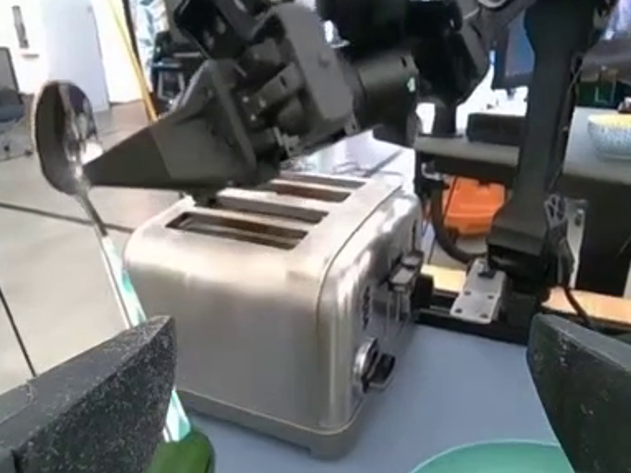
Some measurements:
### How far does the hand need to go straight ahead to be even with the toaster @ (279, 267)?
The approach-axis offset between the TCP and the toaster is 0.324 m.

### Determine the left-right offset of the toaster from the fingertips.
The left/right gap between the gripper fingers and the toaster measures 0.035 m to the left.

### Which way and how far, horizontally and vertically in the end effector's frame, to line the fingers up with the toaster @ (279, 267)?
Aligning the claw with the toaster @ (279, 267) in the end effector's frame takes 0.035 m to the left and 0.106 m down.

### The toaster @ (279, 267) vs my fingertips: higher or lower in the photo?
In the photo, the toaster @ (279, 267) appears higher than the fingertips.

